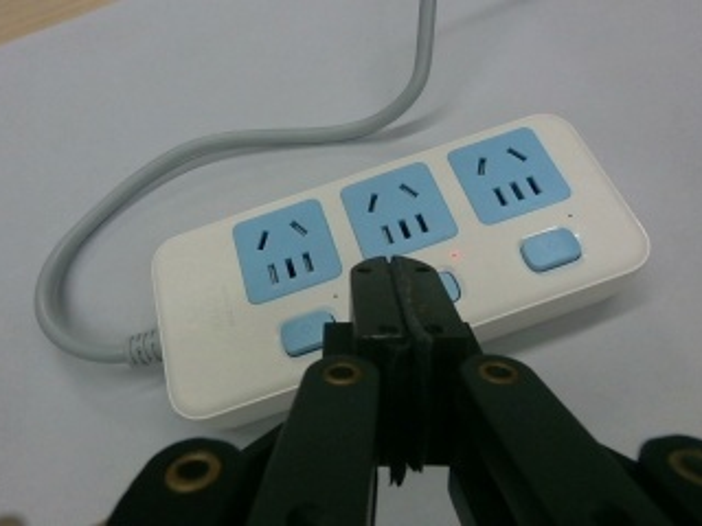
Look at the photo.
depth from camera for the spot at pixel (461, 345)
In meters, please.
Approximately 0.080 meters.
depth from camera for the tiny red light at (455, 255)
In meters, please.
Approximately 0.161 meters.
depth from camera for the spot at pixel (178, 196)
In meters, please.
Approximately 0.224 meters.
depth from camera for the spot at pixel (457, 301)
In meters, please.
Approximately 0.155 meters.
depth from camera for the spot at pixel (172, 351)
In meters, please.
Approximately 0.159 meters.
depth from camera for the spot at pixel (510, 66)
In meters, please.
Approximately 0.235 meters.
